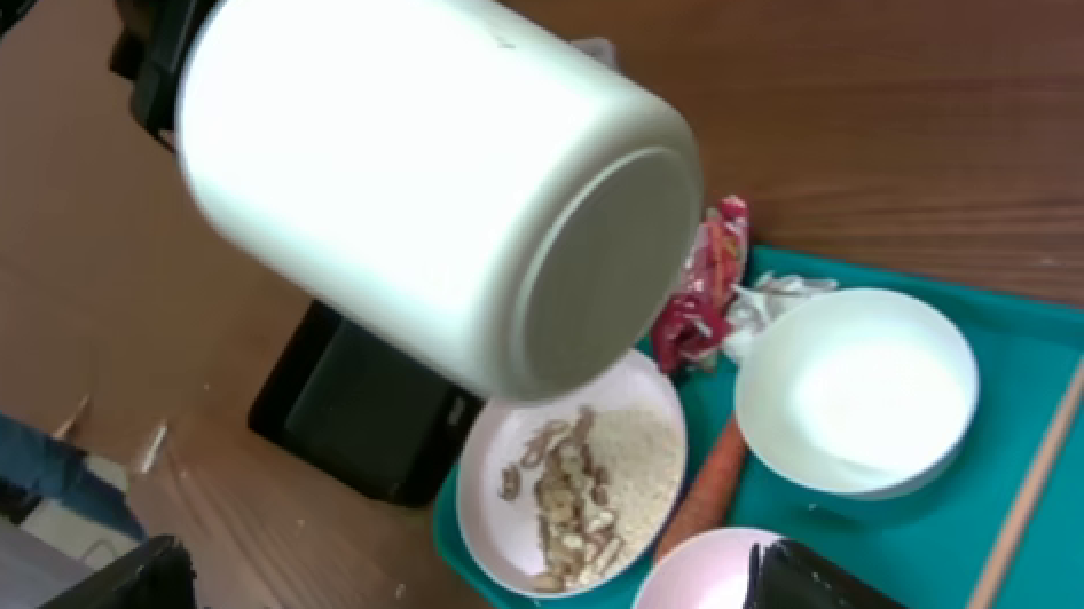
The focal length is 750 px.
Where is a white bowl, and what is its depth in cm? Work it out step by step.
Pixel: (858, 376)
Edge pixels: (823, 490), (890, 291)
Apparent span = √((890 − 823)² + (490 − 291)²) = 210 px
Physical span ≈ 11.6 cm
Distance from the camera = focal length × physical span ÷ apparent span = 750 × 11.6 ÷ 210 = 41.4 cm
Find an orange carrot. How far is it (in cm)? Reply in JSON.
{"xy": [700, 513], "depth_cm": 43.4}
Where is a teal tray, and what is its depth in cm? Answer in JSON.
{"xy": [915, 541], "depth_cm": 37.9}
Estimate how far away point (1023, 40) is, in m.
0.493
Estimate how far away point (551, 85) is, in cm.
11.7
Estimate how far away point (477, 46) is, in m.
0.124
